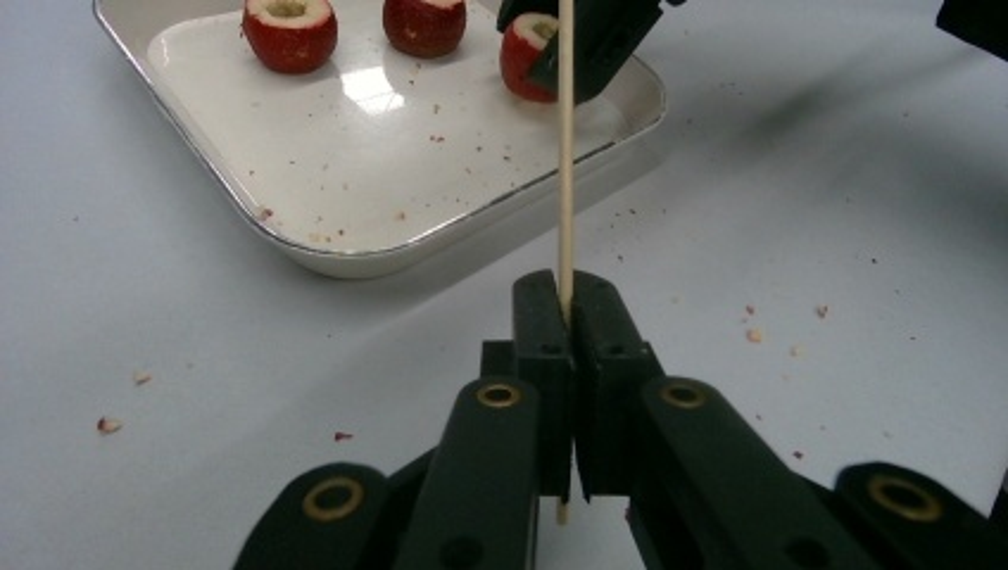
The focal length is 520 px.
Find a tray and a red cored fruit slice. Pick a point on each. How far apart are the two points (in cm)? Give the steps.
Tray: pixel (372, 155), depth: about 16.1 cm
Red cored fruit slice: pixel (288, 27), depth: about 16.3 cm
Offset across the image: about 5.0 cm
Depth offset = 16.3 - 16.1 = 0.2 cm
Distance = sqrt(offset across the image^2 + depth offset^2) = sqrt(5.0^2 + 0.2^2) = 5.0 cm
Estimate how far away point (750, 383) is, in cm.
13.9
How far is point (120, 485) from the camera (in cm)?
10.0
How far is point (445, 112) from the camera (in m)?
0.180
